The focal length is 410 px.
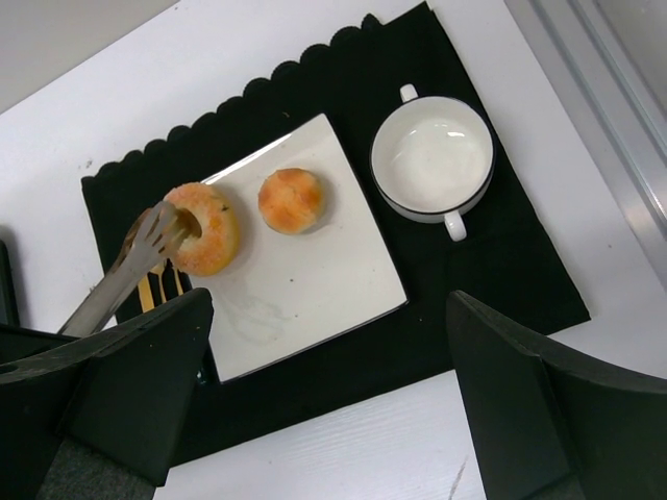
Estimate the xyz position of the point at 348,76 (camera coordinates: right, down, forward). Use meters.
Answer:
(0.006, -0.182, 0.436)

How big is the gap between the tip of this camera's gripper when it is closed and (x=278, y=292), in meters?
0.279

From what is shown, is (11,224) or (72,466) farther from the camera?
(11,224)

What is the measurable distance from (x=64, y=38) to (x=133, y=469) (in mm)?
609

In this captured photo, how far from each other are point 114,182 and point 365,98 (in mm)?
323

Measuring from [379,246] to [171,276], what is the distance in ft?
0.796

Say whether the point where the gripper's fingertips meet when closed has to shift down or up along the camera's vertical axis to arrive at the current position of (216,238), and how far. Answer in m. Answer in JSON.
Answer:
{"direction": "up", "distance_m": 0.028}

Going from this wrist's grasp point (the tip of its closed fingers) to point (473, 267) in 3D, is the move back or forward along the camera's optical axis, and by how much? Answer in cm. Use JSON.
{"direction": "forward", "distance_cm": 22.4}

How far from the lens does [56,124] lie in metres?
0.552

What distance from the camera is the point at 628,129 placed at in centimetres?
36.3

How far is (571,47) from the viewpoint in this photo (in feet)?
1.260

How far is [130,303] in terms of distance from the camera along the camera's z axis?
18.70 inches

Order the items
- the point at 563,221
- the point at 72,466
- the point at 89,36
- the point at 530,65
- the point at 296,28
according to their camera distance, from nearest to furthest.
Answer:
1. the point at 72,466
2. the point at 563,221
3. the point at 530,65
4. the point at 296,28
5. the point at 89,36

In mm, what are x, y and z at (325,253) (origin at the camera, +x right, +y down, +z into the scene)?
(-17, 7, 411)

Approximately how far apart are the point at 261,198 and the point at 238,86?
0.161m

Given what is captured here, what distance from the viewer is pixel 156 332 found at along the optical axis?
10.9 centimetres

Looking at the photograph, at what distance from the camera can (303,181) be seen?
392 mm

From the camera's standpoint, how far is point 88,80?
545 millimetres

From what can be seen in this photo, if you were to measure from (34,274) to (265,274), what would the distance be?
0.339m

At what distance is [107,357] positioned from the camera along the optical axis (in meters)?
0.088

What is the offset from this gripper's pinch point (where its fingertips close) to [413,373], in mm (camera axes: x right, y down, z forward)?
(71, 98, 228)

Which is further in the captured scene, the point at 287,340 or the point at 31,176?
the point at 31,176

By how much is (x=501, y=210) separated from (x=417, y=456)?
0.788 ft

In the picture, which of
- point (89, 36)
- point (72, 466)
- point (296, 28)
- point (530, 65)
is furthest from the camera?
point (89, 36)

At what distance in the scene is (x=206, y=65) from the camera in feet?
1.618

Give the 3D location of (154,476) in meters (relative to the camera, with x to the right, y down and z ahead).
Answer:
(-0.051, 0.062, 0.109)

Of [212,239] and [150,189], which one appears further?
[150,189]
